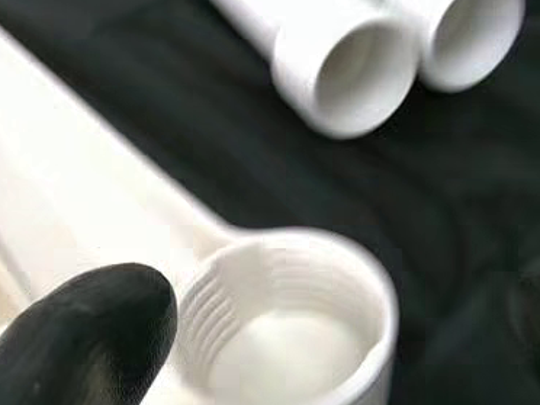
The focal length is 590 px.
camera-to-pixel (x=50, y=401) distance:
62 mm.
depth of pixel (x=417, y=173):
180 mm.
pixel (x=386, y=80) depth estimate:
207 mm.
